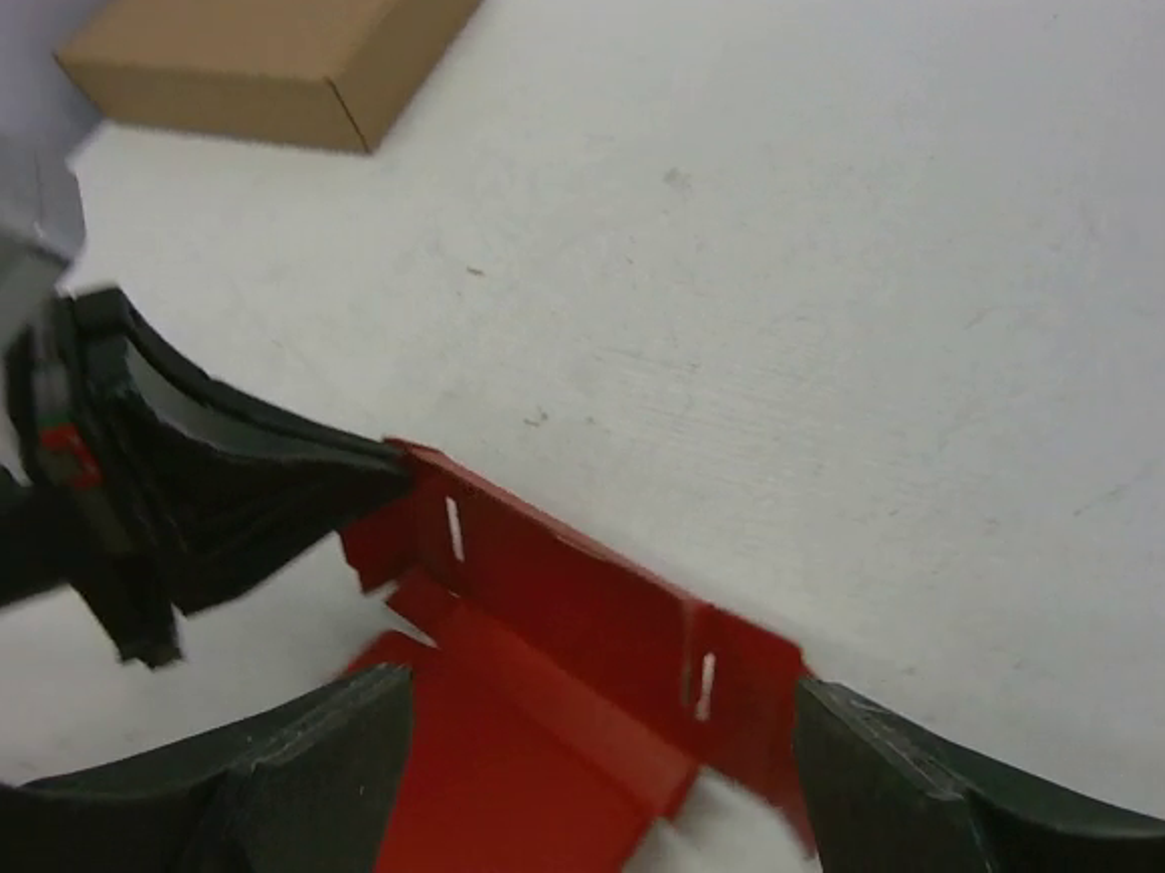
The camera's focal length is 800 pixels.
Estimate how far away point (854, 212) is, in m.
0.415
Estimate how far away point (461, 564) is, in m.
0.314
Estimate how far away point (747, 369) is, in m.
0.376
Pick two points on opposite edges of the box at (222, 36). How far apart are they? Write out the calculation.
Real span ≈ 29.0 cm
Edge pixels: (73, 36), (453, 36)
Span in pixels = 453 - 73 = 380 px
